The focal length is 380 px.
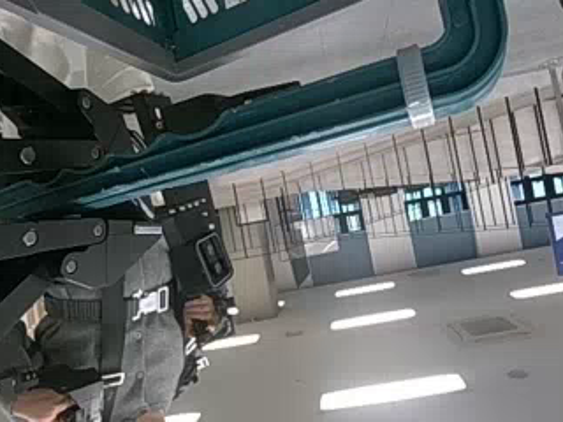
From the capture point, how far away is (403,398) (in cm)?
324.8

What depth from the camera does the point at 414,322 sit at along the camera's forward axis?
5070mm

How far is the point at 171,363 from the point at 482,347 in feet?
12.621

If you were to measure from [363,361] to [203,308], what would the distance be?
3.676 m

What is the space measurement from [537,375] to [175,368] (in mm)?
3291

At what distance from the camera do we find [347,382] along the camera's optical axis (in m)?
3.858

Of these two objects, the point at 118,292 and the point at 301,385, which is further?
the point at 301,385

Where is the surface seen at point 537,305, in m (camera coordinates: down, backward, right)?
(1.208, -4.564, 3.273)

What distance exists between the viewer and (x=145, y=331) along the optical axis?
3.206 ft

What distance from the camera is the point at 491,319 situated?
4.485 meters

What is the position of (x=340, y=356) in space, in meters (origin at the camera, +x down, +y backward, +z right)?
(1.772, -4.575, 0.725)

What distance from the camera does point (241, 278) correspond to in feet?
23.028

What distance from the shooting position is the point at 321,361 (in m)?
4.601

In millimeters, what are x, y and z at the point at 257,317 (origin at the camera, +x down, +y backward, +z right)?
(1963, -7062, -417)

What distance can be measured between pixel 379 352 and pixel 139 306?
13.106ft

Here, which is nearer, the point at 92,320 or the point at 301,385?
the point at 92,320

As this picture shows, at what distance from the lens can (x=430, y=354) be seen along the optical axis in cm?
399.2

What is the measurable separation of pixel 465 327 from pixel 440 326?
1.167ft

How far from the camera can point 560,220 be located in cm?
321.2

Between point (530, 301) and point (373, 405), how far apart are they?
2.962 meters

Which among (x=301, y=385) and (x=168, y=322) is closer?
(x=168, y=322)
